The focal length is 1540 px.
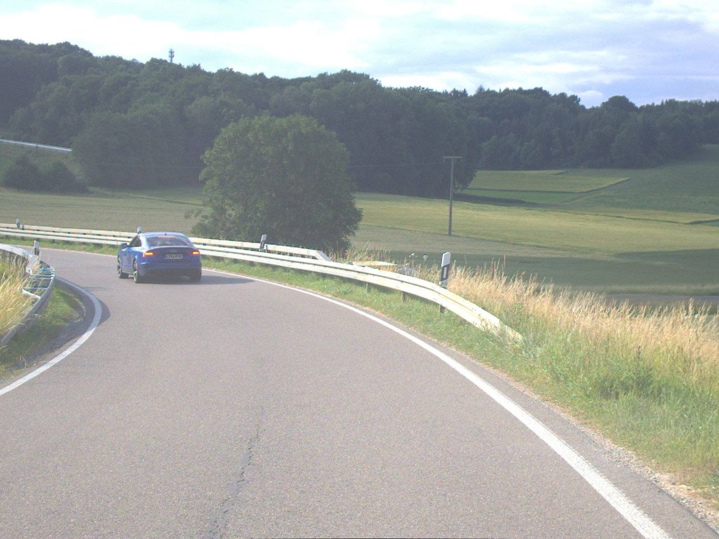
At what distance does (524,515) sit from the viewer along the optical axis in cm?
851

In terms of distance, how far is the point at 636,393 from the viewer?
13206 mm

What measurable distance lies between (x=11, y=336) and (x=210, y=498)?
39.6 ft

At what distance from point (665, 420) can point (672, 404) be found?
88cm

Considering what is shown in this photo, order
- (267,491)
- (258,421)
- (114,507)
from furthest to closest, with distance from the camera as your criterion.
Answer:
(258,421), (267,491), (114,507)

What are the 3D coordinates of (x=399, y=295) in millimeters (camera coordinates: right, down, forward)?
(797, 515, 30459)

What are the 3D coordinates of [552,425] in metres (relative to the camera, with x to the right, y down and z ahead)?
(1.55, 1.25, 12.37)

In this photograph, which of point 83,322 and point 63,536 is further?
point 83,322

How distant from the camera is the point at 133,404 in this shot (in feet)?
47.3

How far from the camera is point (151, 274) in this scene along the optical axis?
45097 millimetres

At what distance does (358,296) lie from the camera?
33.3 metres

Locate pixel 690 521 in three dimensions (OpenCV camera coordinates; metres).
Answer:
(1.78, 1.34, 8.26)

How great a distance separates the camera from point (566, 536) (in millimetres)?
7843

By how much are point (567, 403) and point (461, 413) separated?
1230 mm

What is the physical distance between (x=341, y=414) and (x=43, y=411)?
9.31 ft

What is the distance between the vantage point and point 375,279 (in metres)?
35.8

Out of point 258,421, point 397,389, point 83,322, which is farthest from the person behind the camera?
point 83,322

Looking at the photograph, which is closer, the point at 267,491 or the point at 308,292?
the point at 267,491

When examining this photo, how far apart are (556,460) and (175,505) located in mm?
2908

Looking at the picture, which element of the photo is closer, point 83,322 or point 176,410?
point 176,410

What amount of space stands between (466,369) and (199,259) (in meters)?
24.3

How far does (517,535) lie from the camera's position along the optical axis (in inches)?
307

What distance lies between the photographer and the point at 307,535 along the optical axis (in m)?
7.93
